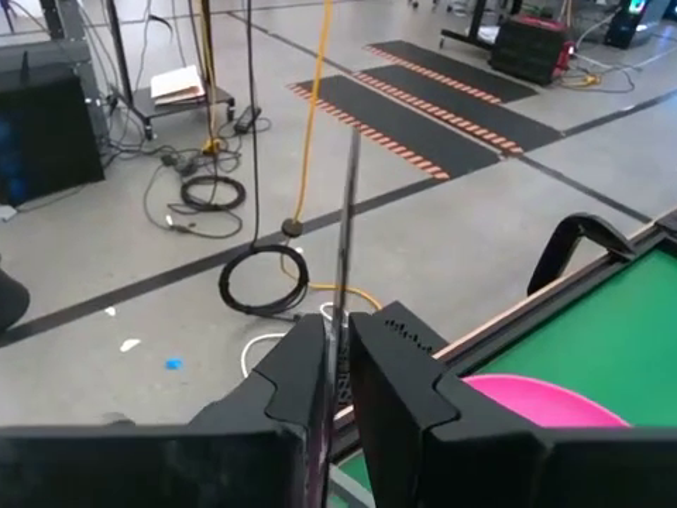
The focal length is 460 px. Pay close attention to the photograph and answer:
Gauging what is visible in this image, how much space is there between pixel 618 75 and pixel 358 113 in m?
2.319

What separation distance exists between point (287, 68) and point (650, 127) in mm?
2463

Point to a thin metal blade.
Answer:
[346, 225]

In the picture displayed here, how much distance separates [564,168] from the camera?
2.548 meters

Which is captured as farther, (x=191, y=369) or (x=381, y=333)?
(x=191, y=369)

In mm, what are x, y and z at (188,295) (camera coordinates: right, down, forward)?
(-524, 144, 1546)

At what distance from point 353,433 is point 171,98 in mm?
2457

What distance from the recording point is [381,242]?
6.275 feet

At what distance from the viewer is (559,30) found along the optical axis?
3.335 meters

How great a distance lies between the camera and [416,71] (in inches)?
140.61

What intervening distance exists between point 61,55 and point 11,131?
14.66 inches

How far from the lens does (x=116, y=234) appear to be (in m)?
1.753

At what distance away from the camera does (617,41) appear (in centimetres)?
432.8

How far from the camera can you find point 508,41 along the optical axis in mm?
3588

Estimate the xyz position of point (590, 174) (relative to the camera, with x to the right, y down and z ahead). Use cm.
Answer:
(131.0, -41.7, 251.4)

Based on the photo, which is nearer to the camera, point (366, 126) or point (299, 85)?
point (366, 126)

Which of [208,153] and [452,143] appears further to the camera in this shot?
[452,143]

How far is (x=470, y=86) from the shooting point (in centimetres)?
340.1
